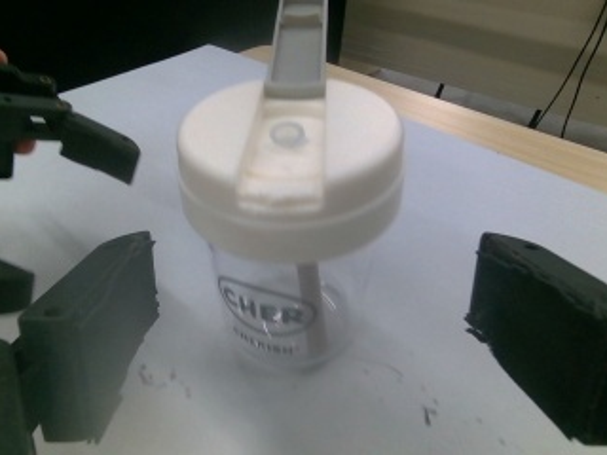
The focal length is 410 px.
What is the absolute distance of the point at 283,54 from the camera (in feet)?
0.624

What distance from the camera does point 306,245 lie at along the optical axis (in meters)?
0.123

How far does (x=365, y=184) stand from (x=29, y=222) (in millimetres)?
255

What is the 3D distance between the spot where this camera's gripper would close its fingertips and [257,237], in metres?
0.019

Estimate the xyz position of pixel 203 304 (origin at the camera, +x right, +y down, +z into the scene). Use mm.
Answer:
(-55, 42, 223)

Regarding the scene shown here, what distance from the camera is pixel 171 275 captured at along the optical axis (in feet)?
0.783

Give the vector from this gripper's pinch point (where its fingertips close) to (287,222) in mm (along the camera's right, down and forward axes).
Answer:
(-6, -10, 6)

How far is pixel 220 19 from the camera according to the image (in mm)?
911

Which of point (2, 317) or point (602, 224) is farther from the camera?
point (602, 224)

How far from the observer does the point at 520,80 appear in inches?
51.47

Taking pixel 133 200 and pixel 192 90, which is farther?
pixel 192 90

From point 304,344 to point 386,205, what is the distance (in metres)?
0.077

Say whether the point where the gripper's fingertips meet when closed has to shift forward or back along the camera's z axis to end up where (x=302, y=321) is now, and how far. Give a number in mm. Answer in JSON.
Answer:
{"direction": "forward", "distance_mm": 52}

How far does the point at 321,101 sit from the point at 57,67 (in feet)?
2.398

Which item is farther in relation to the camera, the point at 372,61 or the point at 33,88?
the point at 372,61

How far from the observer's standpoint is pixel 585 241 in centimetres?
26.5

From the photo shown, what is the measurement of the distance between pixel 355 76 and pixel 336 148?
0.427m

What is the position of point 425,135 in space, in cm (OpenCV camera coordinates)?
(10.4, -7.9, 36.1)

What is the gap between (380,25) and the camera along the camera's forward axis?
1.498 m

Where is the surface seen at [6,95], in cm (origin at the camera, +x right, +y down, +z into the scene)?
(-13.7, -6.1, 17.9)

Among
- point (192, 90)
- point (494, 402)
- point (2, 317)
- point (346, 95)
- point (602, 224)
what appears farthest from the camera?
point (192, 90)

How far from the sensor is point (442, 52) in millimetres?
1411

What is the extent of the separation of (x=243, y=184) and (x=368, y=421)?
12.3 cm

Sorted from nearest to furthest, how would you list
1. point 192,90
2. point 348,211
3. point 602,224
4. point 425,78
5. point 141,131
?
point 348,211 < point 602,224 < point 141,131 < point 192,90 < point 425,78

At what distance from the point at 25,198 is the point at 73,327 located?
11.45 inches

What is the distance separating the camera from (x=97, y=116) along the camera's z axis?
0.390m

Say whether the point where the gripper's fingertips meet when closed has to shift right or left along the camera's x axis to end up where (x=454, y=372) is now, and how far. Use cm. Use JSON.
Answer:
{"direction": "right", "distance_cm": 6.9}
